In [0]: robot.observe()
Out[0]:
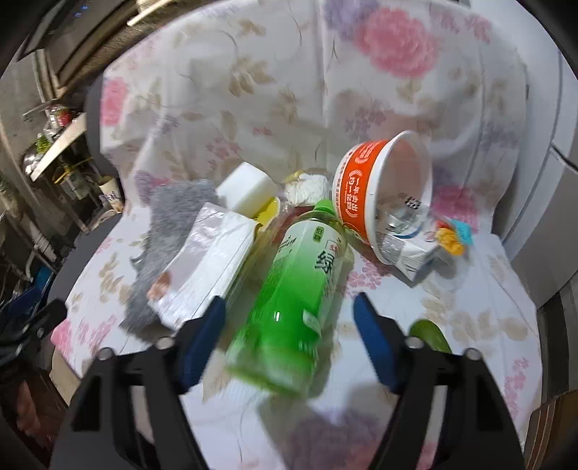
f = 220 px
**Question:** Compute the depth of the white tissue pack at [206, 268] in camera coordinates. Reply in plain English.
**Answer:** Estimated at 19.1 centimeters.

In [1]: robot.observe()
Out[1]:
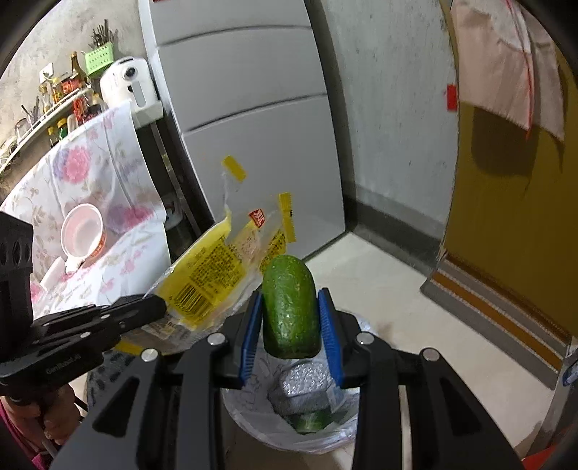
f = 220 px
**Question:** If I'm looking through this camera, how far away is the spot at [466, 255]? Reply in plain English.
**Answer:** Close to 56.1 centimeters.

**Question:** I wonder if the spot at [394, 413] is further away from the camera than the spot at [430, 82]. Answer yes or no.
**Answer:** No.

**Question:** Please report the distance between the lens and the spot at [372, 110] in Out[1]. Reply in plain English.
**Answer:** I'd estimate 62.1 centimeters.

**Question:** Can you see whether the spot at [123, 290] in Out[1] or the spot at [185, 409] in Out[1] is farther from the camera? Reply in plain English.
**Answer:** The spot at [123, 290] in Out[1] is the more distant one.

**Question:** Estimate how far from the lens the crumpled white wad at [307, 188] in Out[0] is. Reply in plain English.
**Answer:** Somewhere near 28.4 centimeters.

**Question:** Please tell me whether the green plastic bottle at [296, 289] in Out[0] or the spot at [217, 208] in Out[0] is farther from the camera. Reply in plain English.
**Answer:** The spot at [217, 208] in Out[0] is more distant.

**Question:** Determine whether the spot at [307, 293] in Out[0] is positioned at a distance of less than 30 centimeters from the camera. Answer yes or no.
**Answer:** Yes.

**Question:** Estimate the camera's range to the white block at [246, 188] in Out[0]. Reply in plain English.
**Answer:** Somewhere near 24.8 centimeters.

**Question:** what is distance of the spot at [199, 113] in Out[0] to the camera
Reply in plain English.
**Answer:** I'd say 25.7 centimeters.

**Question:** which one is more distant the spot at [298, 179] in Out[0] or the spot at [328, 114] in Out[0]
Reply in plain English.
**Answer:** The spot at [298, 179] in Out[0] is more distant.

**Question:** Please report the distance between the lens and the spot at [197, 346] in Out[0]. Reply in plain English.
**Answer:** 7.5 centimeters, roughly.

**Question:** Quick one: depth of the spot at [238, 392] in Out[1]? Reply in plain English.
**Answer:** It's about 31.9 centimeters away.

